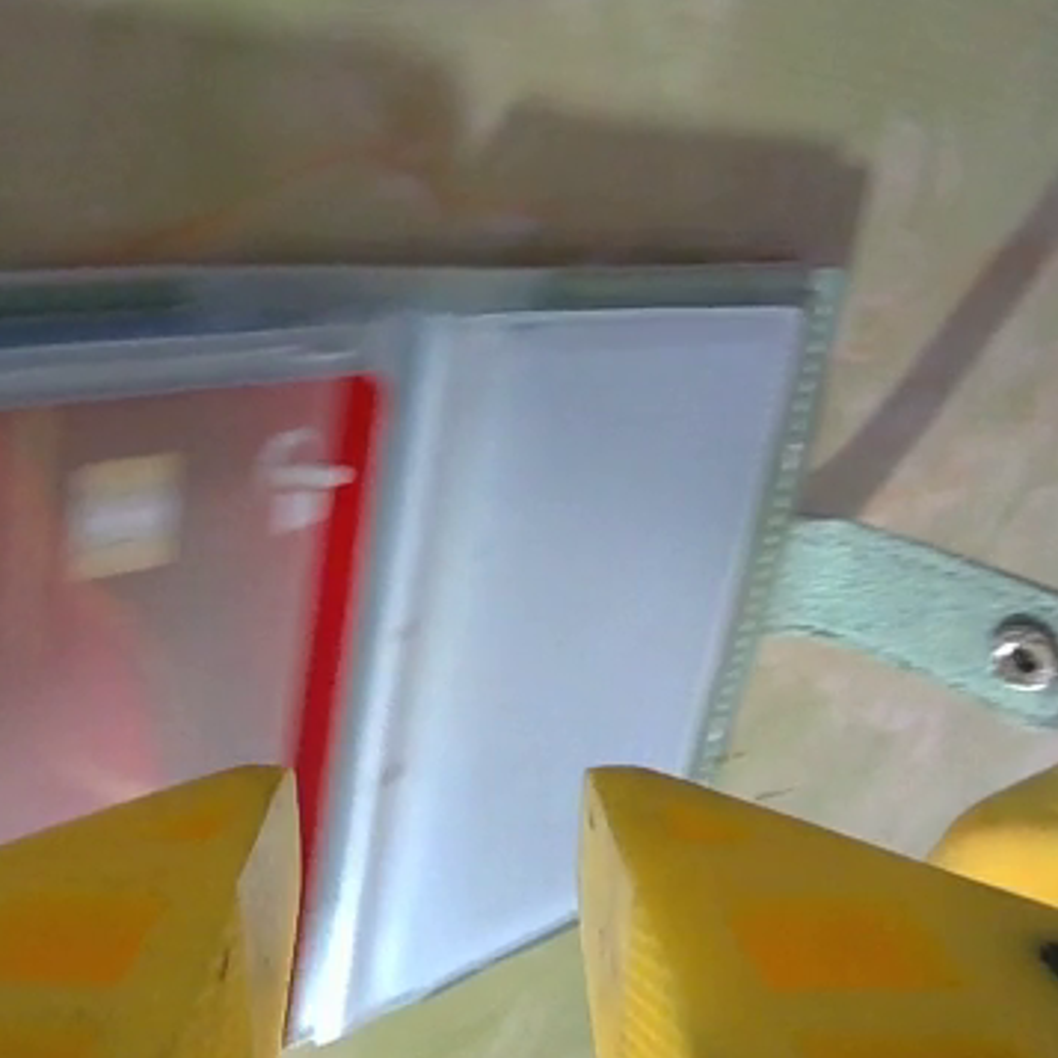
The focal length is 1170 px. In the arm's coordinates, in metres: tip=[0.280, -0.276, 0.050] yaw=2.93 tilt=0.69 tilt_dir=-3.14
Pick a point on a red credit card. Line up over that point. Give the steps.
Red credit card: at (40, 567)
Going straight down, the gripper lands at: (273, 614)
Offset right in the picture: about -0.022 m
Offset up in the picture: about 0.013 m
Picture right, in the arm's axes = (cos(yaw), sin(yaw)) = (cos(2.93), sin(2.93)) = (-0.978, 0.210)
Picture up, in the arm's axes = (-sin(yaw), cos(yaw)) = (-0.210, -0.978)
Move = offset right * picture right + offset up * picture up = -0.022 * (-0.978, 0.210) + 0.013 * (-0.210, -0.978) = (0.019, -0.017) m
New position = tip + move = (0.280, -0.276) + (0.019, -0.017) = (0.299, -0.293) m
Distance to move = sqrt(0.019^2 + (-0.017)^2) = 0.025 m
Lined up to begin with (within 0.02 m)? 0.025 >= 0.02, so no
